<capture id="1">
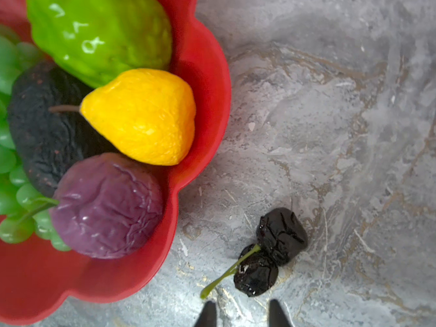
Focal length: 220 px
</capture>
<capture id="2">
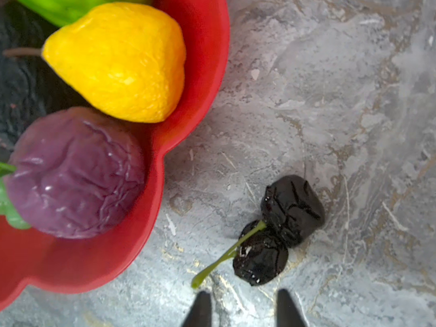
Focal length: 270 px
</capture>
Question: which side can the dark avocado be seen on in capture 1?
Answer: left

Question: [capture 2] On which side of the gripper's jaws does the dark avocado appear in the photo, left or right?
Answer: left

